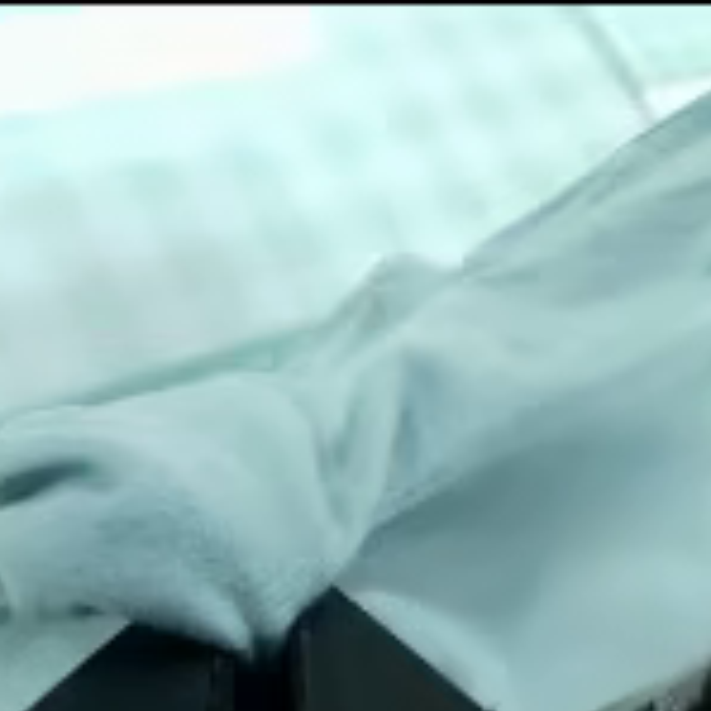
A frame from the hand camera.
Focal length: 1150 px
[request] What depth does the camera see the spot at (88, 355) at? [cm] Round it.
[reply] 68 centimetres
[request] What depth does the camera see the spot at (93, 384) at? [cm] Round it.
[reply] 67 centimetres
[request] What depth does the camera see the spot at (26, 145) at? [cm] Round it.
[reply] 73 centimetres
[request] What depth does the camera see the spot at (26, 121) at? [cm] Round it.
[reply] 74 centimetres
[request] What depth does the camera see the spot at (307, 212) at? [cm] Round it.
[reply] 80 centimetres
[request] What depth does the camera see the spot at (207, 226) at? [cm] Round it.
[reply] 76 centimetres
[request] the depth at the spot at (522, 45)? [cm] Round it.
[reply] 98 centimetres
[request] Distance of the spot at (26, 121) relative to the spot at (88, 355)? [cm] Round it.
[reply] 17 centimetres
